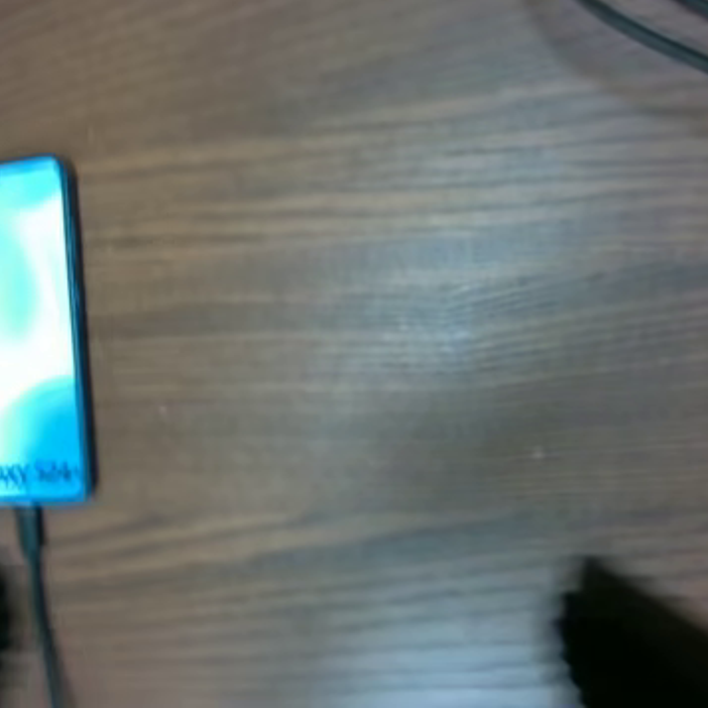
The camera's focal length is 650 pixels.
Q1. How far sideways must you move the gripper to be aligned with the phone? A rough figure will do.
A1. 14 cm to the left

Q2. fingertips to the phone, forward component along the approach axis only? A rough figure will do.
A2. 20 cm

